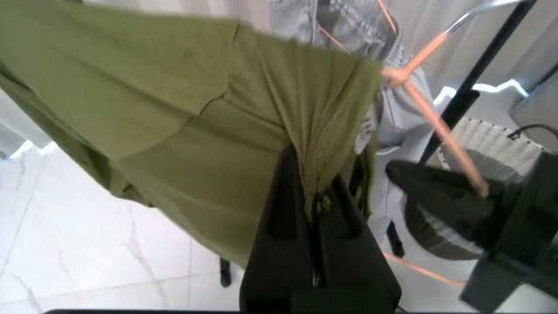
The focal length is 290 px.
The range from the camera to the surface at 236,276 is 116 centimetres.
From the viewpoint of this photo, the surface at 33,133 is 143 centimetres away.
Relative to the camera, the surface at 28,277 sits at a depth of 115 centimetres.
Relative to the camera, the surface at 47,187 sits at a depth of 138 centimetres.
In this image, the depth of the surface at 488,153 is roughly 106 centimetres.
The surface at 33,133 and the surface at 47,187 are 29 centimetres apart.
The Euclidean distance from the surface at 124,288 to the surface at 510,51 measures 218 centimetres.
